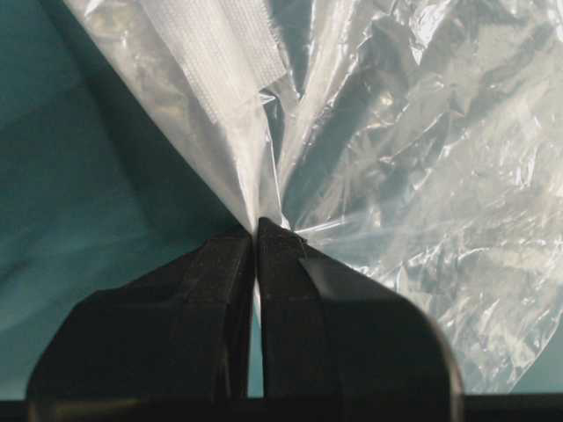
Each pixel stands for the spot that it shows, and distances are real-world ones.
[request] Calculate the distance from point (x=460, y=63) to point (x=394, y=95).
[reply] 3.0 cm
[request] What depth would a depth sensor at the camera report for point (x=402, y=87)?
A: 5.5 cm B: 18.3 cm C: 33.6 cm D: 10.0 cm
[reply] B
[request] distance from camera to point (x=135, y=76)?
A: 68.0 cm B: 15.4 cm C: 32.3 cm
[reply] B
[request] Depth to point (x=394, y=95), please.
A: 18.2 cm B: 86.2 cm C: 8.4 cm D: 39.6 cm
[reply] A
